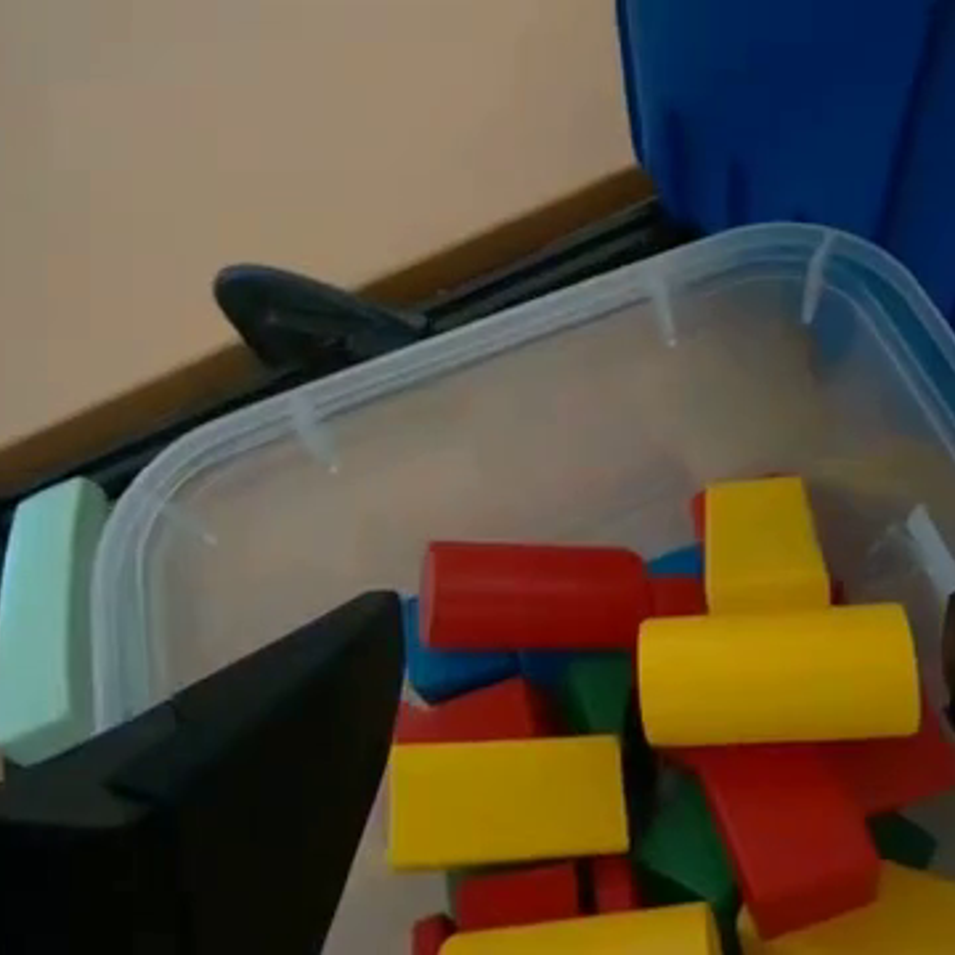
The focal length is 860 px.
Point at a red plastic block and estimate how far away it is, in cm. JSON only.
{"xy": [521, 897], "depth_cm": 20.6}
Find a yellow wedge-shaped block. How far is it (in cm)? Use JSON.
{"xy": [767, 574], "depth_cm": 20.9}
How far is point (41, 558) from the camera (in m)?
0.31
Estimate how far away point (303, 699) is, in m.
0.08
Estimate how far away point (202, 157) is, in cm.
46.2
